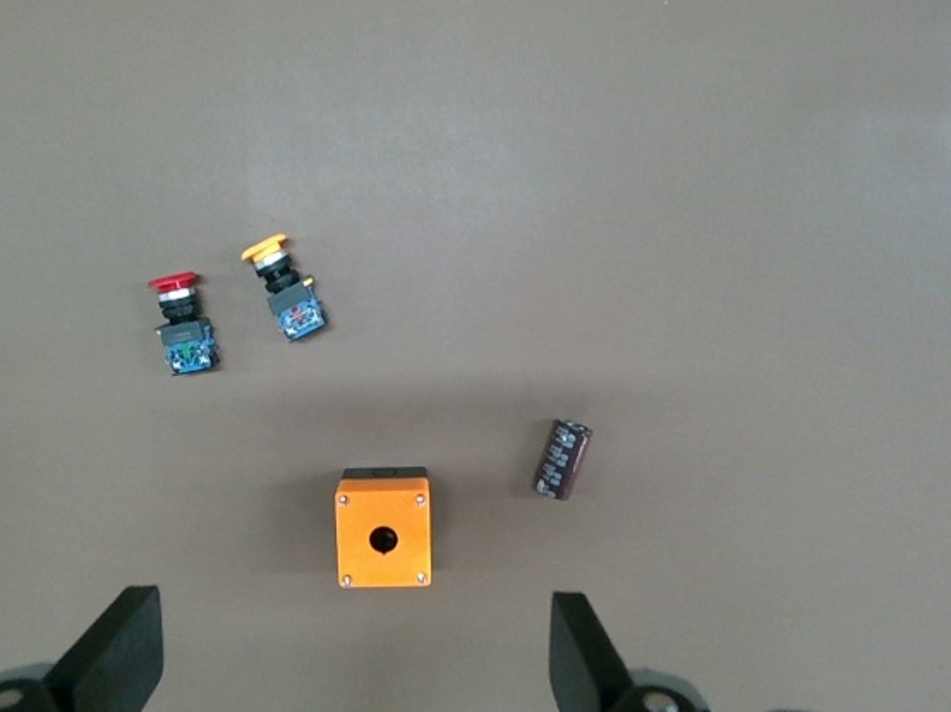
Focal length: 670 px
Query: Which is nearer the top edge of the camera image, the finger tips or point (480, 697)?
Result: the finger tips
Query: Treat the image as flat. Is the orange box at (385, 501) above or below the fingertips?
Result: above
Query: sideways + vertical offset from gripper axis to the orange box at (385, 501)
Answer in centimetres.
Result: left: 0.2 cm, down: 8.3 cm
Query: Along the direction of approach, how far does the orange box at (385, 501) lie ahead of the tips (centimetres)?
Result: approximately 33.6 cm
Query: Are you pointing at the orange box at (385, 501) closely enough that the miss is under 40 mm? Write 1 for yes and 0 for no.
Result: 0
